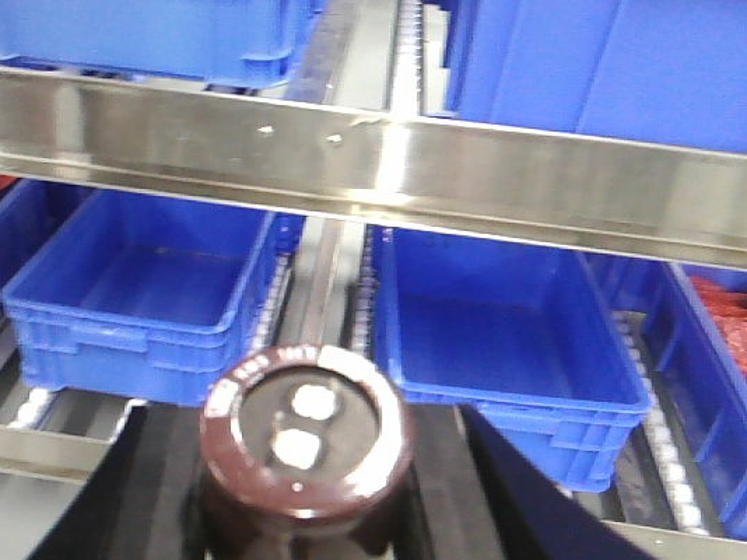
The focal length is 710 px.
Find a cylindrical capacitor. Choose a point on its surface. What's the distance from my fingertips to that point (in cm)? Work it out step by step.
Where the fingertips would meet: pixel (296, 447), depth ≈ 12.0 cm
Cylindrical capacitor: pixel (304, 426), depth ≈ 9.8 cm
Forward = object depth - fingertip depth = 9.8 - 12.0 = -2.2 cm
Right of the fingertips ≈ 0.1 cm
Down from the fingertips ≈ -0.8 cm
Total distance = sqrt(forward^2 + right^2 + down^2) = sqrt((-2.2)^2 + 0.1^2 + (-0.8)^2) = 2.3 cm
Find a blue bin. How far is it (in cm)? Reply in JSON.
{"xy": [139, 303], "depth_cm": 154.0}
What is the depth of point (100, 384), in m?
1.291
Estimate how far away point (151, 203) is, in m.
1.503
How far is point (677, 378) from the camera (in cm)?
131.8
